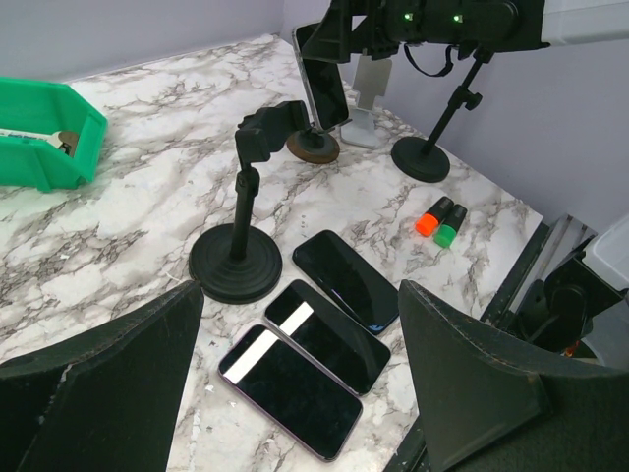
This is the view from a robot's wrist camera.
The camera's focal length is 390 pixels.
the spot at <447, 342> depth: 94 mm
point-to-point distance the spot at <363, 50>–the spot at <440, 448>: 477 mm
the spot at <328, 101> depth (from camera): 584 mm
the spot at <360, 367> z distance from camera: 422 mm
